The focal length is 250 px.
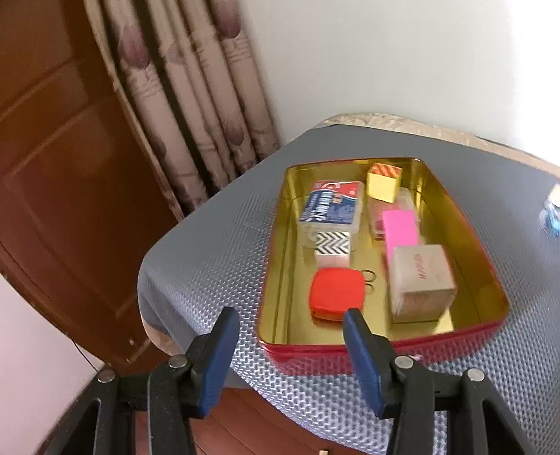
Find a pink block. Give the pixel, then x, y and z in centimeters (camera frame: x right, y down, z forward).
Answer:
(400, 230), at (11.0, 0.2, 21.4)

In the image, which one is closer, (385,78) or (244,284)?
(244,284)

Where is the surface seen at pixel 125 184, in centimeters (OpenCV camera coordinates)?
(-47.9, -13.8, 67.9)

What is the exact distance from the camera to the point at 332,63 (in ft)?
1.81

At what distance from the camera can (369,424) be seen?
127 mm

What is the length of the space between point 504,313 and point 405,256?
0.09 metres

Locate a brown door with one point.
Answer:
[47,145]

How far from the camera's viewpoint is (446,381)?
5.9 cm

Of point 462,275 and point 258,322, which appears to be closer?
point 258,322

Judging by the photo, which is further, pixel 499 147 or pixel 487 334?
pixel 499 147

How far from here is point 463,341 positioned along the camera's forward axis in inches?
4.82

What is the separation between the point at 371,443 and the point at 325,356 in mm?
78

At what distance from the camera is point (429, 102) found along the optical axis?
462 millimetres

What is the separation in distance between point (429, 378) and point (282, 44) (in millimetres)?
781

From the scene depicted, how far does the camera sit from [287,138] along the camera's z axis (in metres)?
0.83

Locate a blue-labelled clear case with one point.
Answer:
(332, 207)

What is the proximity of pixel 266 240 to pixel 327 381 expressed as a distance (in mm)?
174

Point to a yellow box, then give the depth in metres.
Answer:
(384,182), 0.250 metres

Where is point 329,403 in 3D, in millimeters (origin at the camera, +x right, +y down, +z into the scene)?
(35, 126, 149)

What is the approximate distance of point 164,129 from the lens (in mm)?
571

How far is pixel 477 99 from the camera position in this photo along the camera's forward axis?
14.66 inches

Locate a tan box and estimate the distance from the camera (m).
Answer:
(419,282), 0.153 m

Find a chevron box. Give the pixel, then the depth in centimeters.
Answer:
[333, 244], 21.9 centimeters
